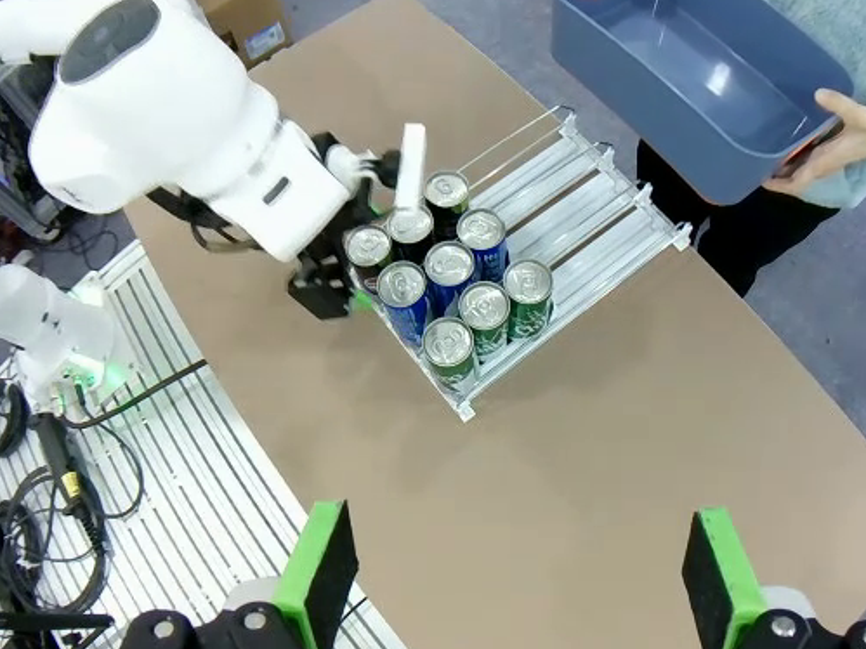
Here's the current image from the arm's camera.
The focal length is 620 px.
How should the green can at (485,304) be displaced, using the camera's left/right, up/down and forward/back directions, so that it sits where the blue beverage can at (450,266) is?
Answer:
3.7 centimeters left; 4.1 centimeters up; 1.2 centimeters forward.
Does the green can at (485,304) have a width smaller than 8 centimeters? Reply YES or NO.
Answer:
YES.
